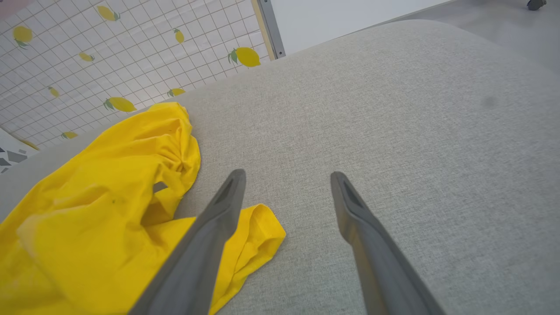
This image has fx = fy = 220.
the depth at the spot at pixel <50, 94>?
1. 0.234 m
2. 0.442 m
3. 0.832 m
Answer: 3
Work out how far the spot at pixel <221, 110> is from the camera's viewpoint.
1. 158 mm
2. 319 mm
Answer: 2
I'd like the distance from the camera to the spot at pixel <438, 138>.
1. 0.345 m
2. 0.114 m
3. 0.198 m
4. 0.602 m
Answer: 3
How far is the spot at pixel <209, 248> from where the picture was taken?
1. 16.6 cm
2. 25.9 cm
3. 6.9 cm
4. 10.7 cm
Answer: 3
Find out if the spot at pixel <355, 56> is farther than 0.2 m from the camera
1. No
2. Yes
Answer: 2
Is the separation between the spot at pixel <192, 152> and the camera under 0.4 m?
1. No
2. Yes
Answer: 2
